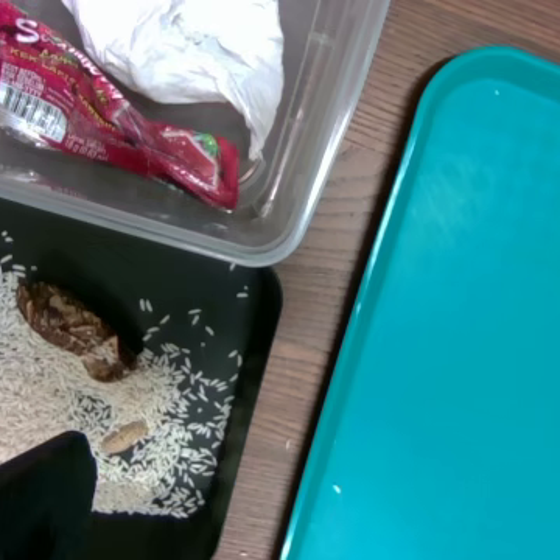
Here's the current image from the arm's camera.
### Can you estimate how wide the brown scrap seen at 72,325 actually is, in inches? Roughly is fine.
Something like 1 in.

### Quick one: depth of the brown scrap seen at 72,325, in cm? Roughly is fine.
That's 26 cm.

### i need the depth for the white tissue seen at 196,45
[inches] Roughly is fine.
Roughly 10 in.

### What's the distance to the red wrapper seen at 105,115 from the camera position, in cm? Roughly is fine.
23 cm from the camera.

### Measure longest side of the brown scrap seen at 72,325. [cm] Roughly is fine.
I'd guess 7 cm.

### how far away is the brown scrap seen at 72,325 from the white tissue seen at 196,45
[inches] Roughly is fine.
I get 6 in.

